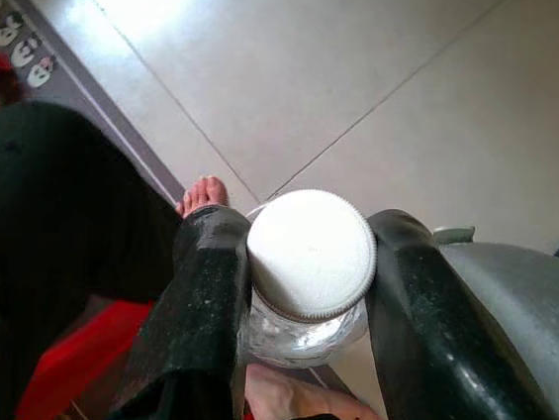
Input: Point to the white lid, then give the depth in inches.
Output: (311, 253), 3.2 in
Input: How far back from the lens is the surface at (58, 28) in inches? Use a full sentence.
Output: Relative to the camera, the surface at (58, 28) sits at a depth of 28.5 in.
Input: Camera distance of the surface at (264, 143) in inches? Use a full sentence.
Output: The surface at (264, 143) lies at roughly 26.4 in from the camera.
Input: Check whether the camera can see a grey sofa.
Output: No.
